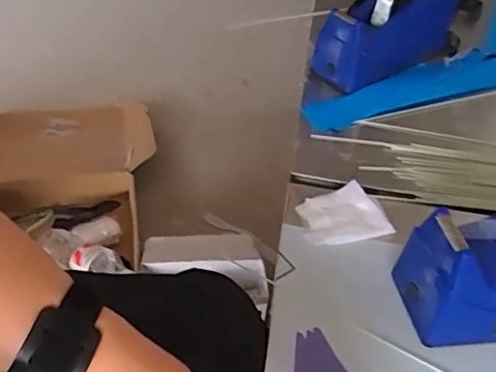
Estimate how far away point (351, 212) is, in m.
0.496
